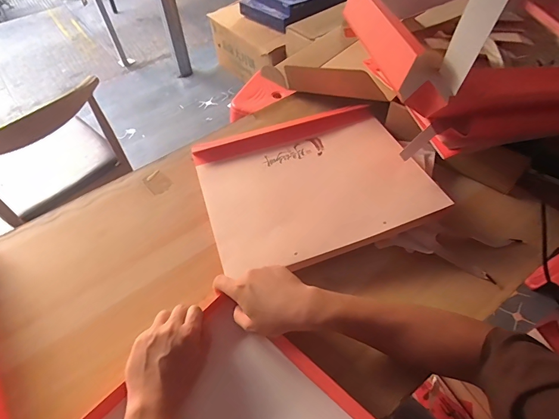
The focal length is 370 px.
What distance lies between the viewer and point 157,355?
17.57 inches

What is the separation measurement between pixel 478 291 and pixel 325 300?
26.2 cm

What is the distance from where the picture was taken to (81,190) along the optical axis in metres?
1.18

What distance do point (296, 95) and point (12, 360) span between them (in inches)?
28.45

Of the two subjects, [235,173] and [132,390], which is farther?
[235,173]

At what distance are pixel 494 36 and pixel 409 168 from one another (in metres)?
0.29

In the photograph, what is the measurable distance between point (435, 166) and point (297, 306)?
414mm

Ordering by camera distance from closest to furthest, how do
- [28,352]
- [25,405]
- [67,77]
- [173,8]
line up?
[25,405] < [28,352] < [173,8] < [67,77]

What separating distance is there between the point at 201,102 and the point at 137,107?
1.168 feet

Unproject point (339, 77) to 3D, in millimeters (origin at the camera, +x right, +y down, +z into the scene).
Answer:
(115, -253, 707)

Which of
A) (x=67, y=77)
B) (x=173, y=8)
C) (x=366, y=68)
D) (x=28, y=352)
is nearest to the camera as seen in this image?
(x=28, y=352)

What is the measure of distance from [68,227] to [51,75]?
2247 millimetres

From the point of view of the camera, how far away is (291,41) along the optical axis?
71.62 inches

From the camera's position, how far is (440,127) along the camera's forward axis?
595 mm

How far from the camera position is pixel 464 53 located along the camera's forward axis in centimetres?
70.0

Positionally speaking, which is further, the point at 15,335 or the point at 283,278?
the point at 15,335

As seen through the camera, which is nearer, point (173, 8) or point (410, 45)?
point (410, 45)

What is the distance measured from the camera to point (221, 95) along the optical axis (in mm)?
2178

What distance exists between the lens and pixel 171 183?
703 mm

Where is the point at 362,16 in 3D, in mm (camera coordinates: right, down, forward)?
(151, -351, 670)

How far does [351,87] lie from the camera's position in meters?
0.72

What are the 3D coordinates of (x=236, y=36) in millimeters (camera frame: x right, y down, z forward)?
(-233, -937, 1992)

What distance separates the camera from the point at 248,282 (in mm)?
487
